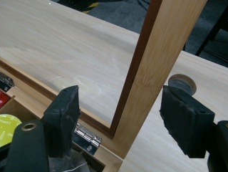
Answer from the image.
Prompt: How far off is the round grey cap at (181,83) from whoever took this picture? Roughly is fine. Reply in plain English.
Response: It's 296 mm away.

Prompt: How far off is pixel (23,51) from whoever took this picture? Roughly is fine. Reply in plain English.
Response: It's 326 mm away.

Prompt: How far off is pixel (119,153) from whoever took this picture? Roughly is fine. Reply in plain English.
Response: It's 150 mm away.

Prompt: How far off is pixel (90,77) from whoever took this picture? Roughly is fine. Reply in plain English.
Response: It's 293 mm away.

Prompt: How far off is pixel (44,103) from whoever took this picture? Roughly is fine. Reply in plain English.
Response: It's 175 mm away.

